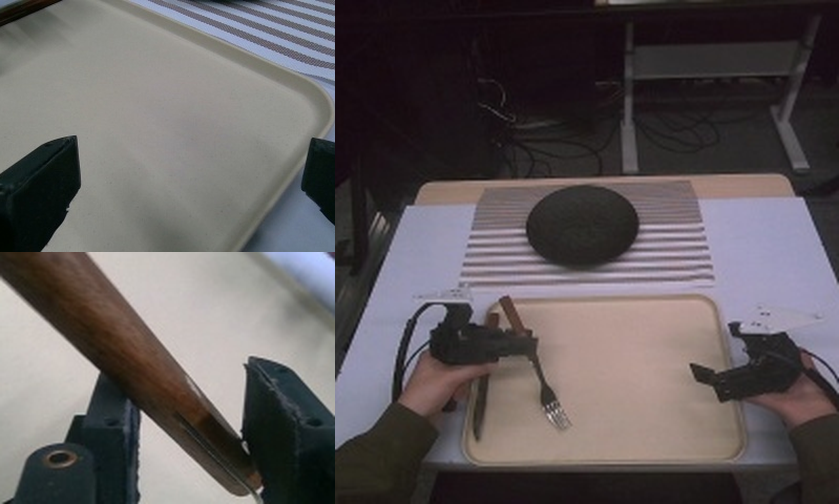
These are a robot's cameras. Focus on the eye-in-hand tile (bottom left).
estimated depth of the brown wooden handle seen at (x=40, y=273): 2 inches
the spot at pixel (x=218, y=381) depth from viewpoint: 9 inches
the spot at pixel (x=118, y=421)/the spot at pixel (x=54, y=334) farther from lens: the spot at pixel (x=54, y=334)
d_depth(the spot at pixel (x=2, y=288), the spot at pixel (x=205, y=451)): 3 inches
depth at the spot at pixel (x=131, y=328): 3 inches
